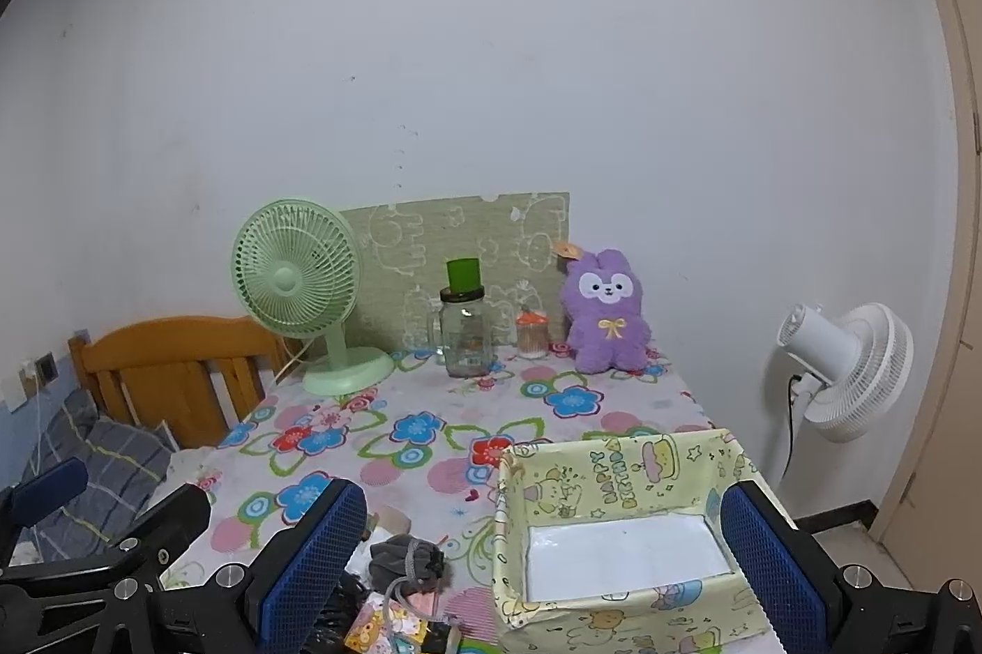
- Give me the range from the camera to the plush.
- around 0.685 m
- i wonder if the plush is wider than 0.08 m
True or false?
- true
- What is the Euclidean distance between the plush @ (602, 294) and the box @ (617, 521)?
- around 0.408 m
- Could you estimate how far the box is from the camera?
- around 0.366 m
